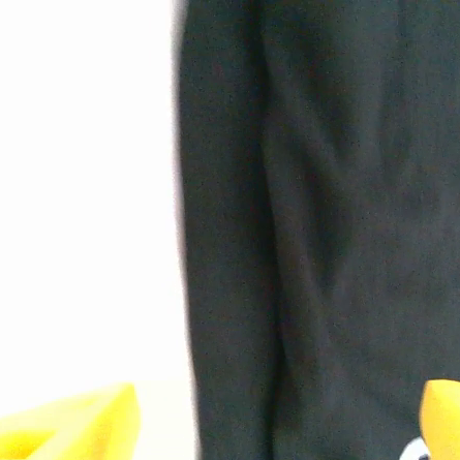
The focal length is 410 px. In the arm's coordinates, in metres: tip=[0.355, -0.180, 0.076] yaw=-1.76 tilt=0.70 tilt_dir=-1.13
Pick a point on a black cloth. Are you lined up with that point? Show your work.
Black cloth: at (392, 217)
Going straight down, the gripper lands at: (190, 345)
Error right in the picture ≈ 0.086 m
Error up in the picture ≈ 0.043 m
Picture right, in the arm's axes = (cos(yaw), sin(yaw)) = (cos(-1.76), sin(-1.76)) = (-0.188, -0.982)
Picture up, in the arm's axes = (-sin(yaw), cos(yaw)) = (0.982, -0.188)
Move = error right * picture right + error up * picture up = 0.086 * (-0.188, -0.982) + 0.043 * (0.982, -0.188) = (0.026, -0.093) m
New position = tip + move = (0.355, -0.180) + (0.026, -0.093) = (0.381, -0.273) m
Distance to move = sqrt(0.026^2 + (-0.093)^2) = 0.097 m
Lined up (within 0.02 m)? 0.097 >= 0.02, so no
